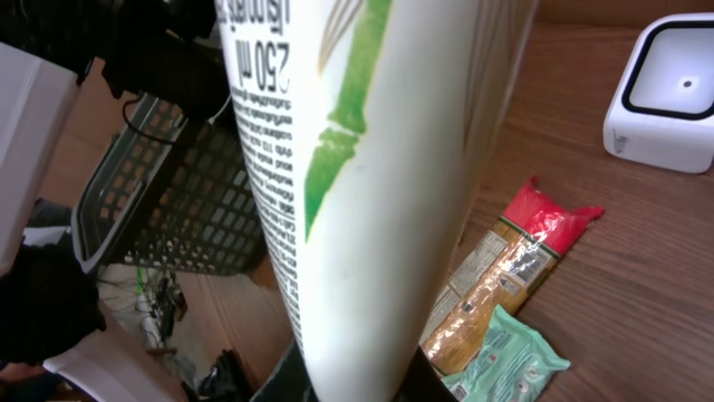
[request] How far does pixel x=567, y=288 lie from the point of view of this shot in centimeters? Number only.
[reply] 38.4
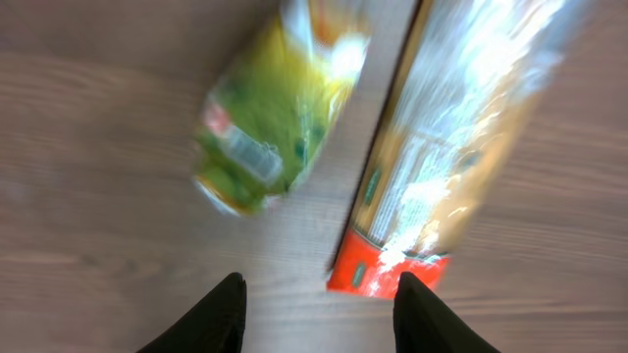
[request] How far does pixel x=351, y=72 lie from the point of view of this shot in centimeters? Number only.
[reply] 15.3
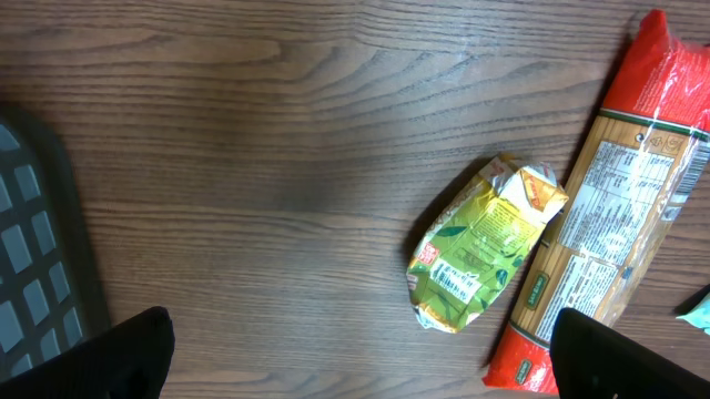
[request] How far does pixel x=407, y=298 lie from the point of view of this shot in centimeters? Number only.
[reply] 31.3
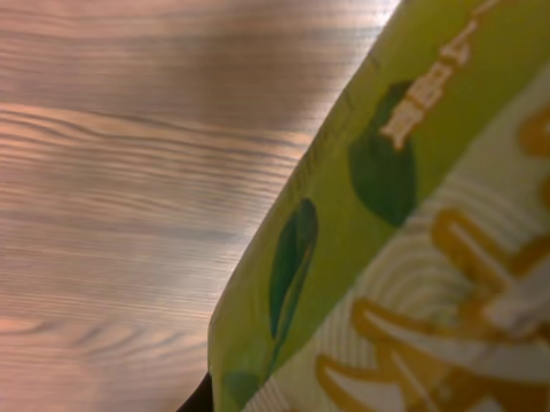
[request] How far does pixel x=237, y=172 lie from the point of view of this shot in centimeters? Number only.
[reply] 26.3
